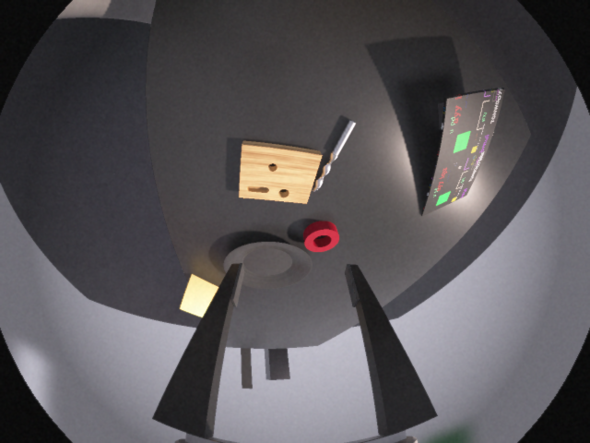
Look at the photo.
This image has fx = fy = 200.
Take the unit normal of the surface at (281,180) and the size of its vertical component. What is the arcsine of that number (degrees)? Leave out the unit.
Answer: 90
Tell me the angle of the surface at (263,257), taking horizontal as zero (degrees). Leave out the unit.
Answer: 0
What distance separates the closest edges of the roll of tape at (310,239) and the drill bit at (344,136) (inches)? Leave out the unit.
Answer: 2.6
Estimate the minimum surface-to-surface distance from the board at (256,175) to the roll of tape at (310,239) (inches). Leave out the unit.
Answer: 2.1
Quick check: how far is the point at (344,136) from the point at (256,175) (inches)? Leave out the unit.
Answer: 4.5
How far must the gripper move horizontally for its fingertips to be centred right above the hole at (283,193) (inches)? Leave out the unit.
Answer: 1.0
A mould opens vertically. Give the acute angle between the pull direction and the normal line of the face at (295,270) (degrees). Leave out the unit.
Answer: 24
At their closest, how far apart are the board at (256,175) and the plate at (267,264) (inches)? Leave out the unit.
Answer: 3.1
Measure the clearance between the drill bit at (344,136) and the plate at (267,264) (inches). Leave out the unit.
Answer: 4.0
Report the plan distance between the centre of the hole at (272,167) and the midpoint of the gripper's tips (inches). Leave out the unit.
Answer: 0.8
